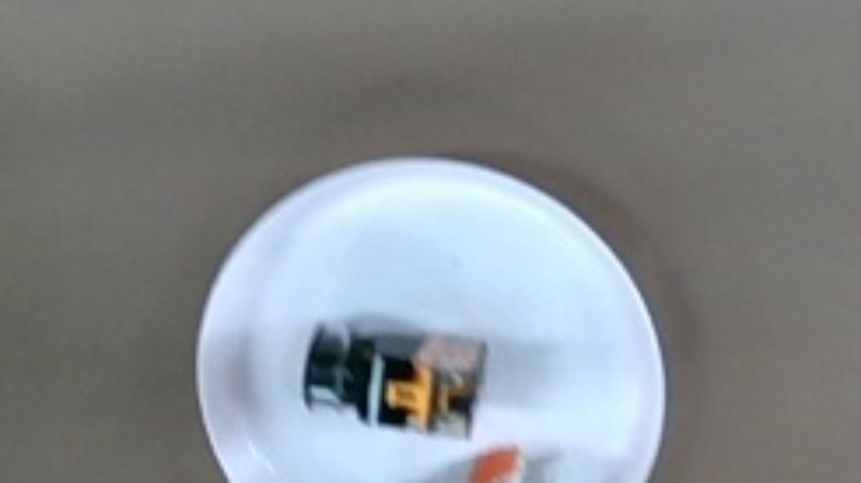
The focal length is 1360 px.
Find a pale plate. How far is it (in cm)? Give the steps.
Location: (414, 246)
Endpoints: (201, 383), (663, 383)
Size in pixels = 663 − 201 = 462 px
True size ≈ 18.4 cm
Distance from the camera = focal length × true size / size in pixels = 1360 × 18.4 / 462 = 54.2 cm
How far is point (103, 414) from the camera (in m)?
0.566
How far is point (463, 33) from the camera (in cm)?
51.3
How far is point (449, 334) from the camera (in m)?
0.542
